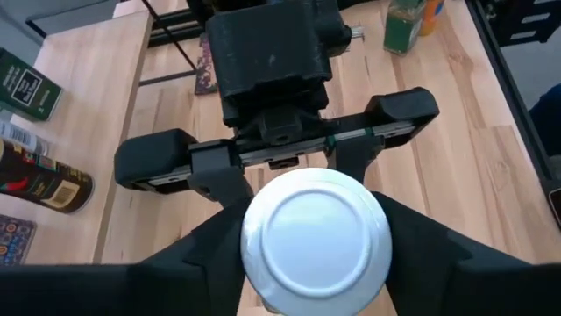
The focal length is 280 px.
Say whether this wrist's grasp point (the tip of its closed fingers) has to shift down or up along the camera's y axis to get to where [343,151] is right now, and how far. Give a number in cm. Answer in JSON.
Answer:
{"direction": "up", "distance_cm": 2.4}

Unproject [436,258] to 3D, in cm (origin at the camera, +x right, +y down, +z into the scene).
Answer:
(3.4, 2.1, 6.2)

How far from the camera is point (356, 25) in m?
0.521

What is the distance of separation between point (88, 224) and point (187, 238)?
0.299 m

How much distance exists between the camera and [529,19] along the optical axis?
0.571 metres

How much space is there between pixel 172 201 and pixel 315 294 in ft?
1.400

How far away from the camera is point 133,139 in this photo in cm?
15.6

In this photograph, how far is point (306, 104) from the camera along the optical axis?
0.157m

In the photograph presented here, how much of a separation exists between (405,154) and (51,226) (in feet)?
1.477

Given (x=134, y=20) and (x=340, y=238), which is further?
(x=134, y=20)

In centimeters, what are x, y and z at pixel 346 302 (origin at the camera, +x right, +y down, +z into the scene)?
(1.8, 3.9, 7.9)

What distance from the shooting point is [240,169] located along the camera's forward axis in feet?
0.515

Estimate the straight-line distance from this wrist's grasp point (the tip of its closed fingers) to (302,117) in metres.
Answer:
0.069

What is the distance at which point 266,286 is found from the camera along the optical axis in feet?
0.263

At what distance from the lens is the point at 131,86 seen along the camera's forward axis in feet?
1.230

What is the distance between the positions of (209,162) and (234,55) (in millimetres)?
65

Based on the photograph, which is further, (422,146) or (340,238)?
(422,146)

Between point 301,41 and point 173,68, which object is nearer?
point 301,41

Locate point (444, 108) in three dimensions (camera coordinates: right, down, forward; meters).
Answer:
(0.241, -0.078, 0.420)

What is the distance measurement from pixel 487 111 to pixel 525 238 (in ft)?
0.580

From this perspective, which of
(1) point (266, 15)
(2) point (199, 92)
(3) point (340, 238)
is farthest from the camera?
(2) point (199, 92)

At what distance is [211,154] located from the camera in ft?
0.521

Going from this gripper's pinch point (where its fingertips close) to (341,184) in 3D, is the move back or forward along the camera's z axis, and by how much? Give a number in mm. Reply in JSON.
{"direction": "back", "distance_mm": 22}

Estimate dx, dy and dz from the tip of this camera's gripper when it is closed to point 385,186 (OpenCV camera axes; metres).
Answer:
(0.132, 0.016, 0.285)

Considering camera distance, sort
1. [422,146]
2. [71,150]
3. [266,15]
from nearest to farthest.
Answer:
[266,15], [71,150], [422,146]

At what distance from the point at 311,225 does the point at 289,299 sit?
0.070ft

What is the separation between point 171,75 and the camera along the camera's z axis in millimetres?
574
